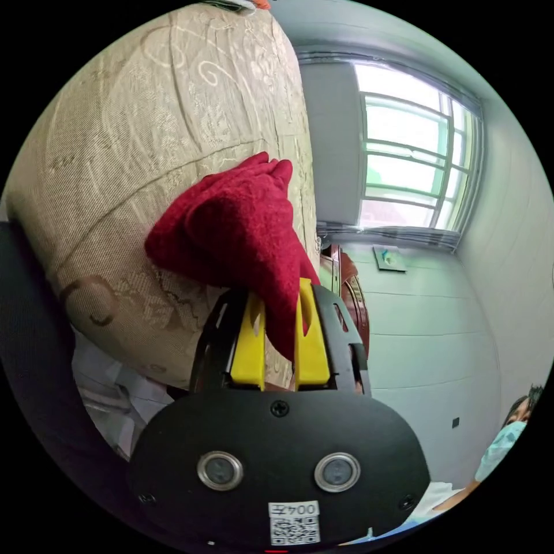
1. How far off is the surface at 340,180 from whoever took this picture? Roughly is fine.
1.9 m or so.
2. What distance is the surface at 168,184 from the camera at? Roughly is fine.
I'd estimate 0.1 m.
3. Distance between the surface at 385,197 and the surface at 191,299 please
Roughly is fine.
About 2.9 m, straight-line.
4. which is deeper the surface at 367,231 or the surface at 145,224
That's the surface at 367,231.
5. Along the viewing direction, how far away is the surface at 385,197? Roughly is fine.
2.0 m.
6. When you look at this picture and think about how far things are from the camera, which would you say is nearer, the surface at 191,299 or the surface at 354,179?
The surface at 191,299 is nearer.
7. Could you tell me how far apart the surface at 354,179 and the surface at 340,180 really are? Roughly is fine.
About 0.2 m, straight-line.
